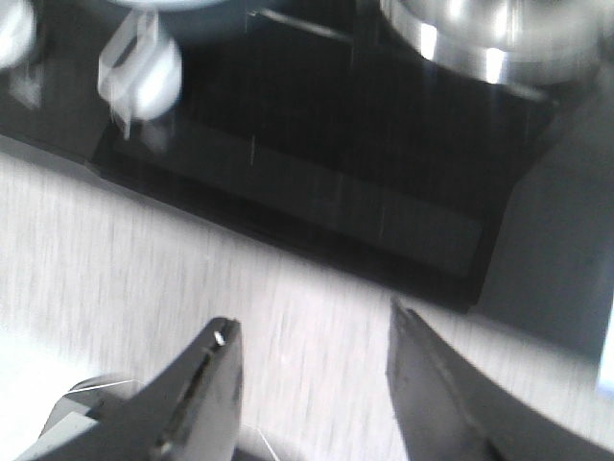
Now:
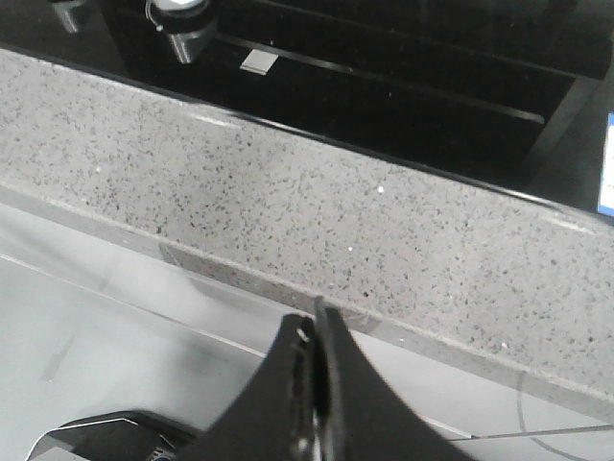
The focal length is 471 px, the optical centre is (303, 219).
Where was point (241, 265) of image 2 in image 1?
hidden
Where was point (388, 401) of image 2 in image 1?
on the gripper
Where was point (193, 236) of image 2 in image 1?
hidden
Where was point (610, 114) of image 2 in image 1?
out of view
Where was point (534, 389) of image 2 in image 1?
out of view
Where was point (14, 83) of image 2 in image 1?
out of view
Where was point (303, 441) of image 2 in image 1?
on the gripper
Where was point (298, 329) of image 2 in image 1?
on the gripper
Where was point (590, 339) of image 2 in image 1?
out of view
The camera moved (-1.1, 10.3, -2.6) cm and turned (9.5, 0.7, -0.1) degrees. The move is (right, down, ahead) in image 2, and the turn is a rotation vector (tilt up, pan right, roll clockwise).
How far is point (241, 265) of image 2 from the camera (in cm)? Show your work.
Match in image 1: hidden, so can't triangulate
Depth by eye ≈ 24.2 cm
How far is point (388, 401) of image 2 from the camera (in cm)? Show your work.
Match in image 1: it moves with the camera, so can't triangulate
Depth by eye ≈ 7.5 cm
